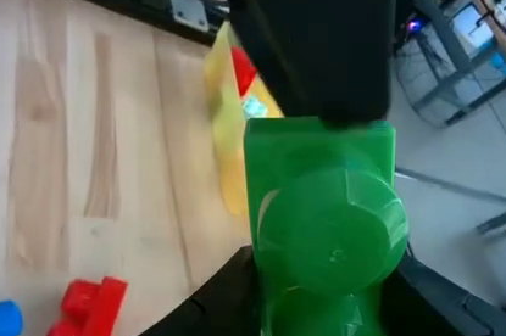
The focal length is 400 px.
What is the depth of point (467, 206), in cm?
292.4
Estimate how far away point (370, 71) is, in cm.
6.8
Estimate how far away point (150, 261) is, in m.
0.353
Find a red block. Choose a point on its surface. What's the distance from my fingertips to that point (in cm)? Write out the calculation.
Where the fingertips would meet: at (326, 268), depth ≈ 10.9 cm
Red block: at (82, 331), depth ≈ 26.7 cm
Forward = object depth − fingertip depth = 26.7 − 10.9 = 15.8 cm
Right of the fingertips ≈ -15.0 cm
Down from the fingertips ≈ 7.1 cm
Total distance = √(forward² + right² + down²) = √(15.8² + (-15.0)² + 7.1²) = 22.9 cm
